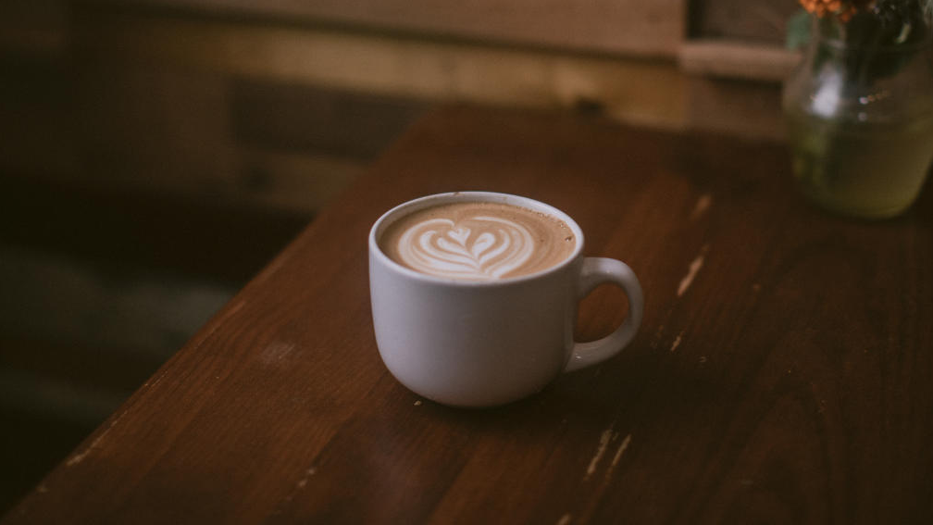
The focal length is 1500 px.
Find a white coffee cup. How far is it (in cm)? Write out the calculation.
Pixel: (489, 318)
Edges: (373, 322), (642, 313)
Apparent size = √((642 − 373)² + (322 − 313)²) = 269 px
Real size ≈ 12.6 cm
Distance from the camera = focal length × real size ÷ apparent size = 1500 × 12.6 ÷ 269 = 70.3 cm
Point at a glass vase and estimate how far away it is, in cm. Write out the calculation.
Pixel: (863, 118)
Edges: (861, 215), (865, 24)
Apparent size = √((865 − 861)² + (215 − 24)²) = 191 px
Real size ≈ 11.2 cm
Distance from the camera = focal length × real size ÷ apparent size = 1500 × 11.2 ÷ 191 = 88.0 cm
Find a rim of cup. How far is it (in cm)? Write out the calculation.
Pixel: (466, 197)
Edges: (371, 233), (582, 235)
Apparent size = √((582 − 371)² + (235 − 233)²) = 211 px
Real size ≈ 10.8 cm
Distance from the camera = focal length × real size ÷ apparent size = 1500 × 10.8 ÷ 211 = 76.8 cm
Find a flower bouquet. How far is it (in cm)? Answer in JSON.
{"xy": [862, 11], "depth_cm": 85.1}
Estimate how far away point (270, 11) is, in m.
1.170
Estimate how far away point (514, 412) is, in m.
0.723
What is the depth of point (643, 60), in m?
1.105
